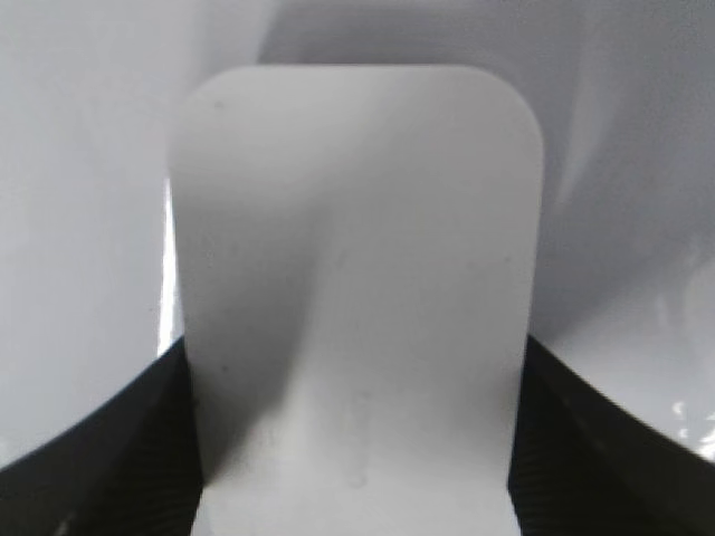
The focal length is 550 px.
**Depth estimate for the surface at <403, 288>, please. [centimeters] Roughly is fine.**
Close to 9 cm.

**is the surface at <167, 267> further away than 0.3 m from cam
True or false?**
false

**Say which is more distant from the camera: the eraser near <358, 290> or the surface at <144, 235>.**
The surface at <144, 235> is further away.

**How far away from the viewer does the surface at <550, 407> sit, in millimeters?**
I'd say 86 mm.

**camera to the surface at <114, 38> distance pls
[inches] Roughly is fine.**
I'd estimate 5 in.

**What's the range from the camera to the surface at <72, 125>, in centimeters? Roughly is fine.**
13 cm or so.

